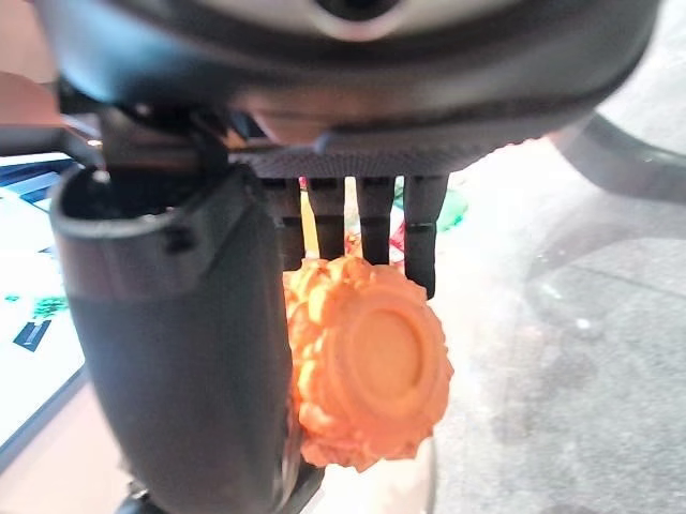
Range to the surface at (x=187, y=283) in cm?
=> 4.8 cm.
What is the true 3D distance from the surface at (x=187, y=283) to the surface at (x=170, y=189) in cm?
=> 1.5 cm.
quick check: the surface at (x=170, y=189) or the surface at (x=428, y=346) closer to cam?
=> The surface at (x=170, y=189).
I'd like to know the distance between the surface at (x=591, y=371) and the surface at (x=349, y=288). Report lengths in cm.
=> 52.5 cm.
